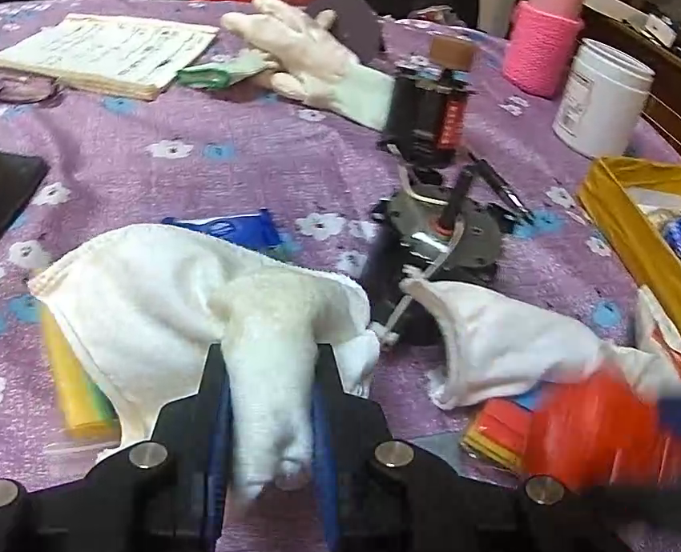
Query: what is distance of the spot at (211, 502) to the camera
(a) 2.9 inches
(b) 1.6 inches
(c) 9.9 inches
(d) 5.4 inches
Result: a
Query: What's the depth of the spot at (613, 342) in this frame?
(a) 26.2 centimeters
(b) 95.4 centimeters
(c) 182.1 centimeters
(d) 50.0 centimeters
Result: a
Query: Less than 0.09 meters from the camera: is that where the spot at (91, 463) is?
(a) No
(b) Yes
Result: a
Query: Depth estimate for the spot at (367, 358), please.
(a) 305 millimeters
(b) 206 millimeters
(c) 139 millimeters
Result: c
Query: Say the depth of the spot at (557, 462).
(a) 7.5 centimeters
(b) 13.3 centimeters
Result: b
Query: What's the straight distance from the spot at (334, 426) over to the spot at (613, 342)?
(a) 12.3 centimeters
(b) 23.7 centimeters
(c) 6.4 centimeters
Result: b
